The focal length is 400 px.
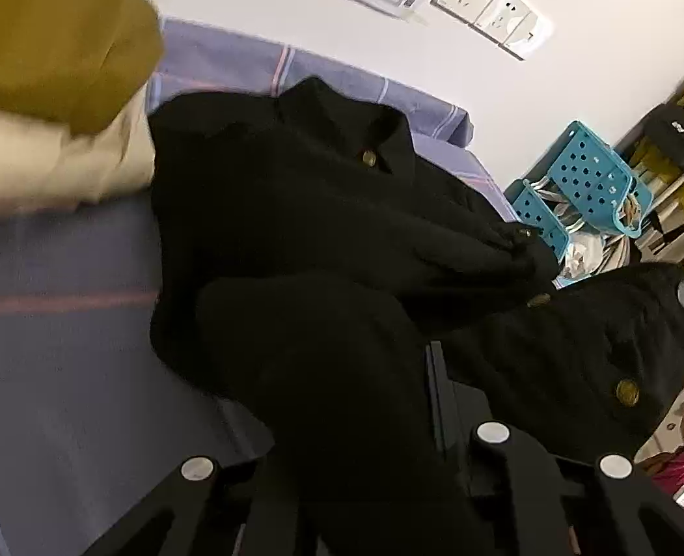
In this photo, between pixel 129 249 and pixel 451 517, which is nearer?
pixel 451 517

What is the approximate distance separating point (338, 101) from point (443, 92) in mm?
266

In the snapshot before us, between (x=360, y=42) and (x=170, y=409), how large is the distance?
47.2 cm

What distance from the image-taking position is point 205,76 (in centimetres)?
39.6

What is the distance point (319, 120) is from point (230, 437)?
1.019 feet

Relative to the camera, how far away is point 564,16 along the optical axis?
0.497 metres

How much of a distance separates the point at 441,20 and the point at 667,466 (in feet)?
3.960

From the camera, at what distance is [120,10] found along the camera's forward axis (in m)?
0.214

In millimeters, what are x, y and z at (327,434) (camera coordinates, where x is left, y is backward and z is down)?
(4, -77, 32)

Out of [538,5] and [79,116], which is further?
[538,5]

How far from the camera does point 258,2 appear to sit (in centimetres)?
36.5

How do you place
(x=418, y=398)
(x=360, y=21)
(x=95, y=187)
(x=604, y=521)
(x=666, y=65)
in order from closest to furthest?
(x=604, y=521) → (x=418, y=398) → (x=95, y=187) → (x=360, y=21) → (x=666, y=65)

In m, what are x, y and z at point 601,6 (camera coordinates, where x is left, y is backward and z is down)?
(-0.456, -0.486, -0.499)

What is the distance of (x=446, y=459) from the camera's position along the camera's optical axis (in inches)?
2.95

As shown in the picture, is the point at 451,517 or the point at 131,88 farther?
the point at 131,88

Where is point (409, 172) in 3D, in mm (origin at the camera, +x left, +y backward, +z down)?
(-70, -405, -111)

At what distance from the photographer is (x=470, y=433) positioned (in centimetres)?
8.2

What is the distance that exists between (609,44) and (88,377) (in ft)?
3.142

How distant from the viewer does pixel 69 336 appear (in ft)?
0.656

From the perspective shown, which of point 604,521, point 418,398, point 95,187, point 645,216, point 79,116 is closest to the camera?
point 604,521

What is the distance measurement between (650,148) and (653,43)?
43.1cm

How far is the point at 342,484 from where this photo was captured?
0.069 m

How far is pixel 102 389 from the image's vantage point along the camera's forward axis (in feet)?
0.642
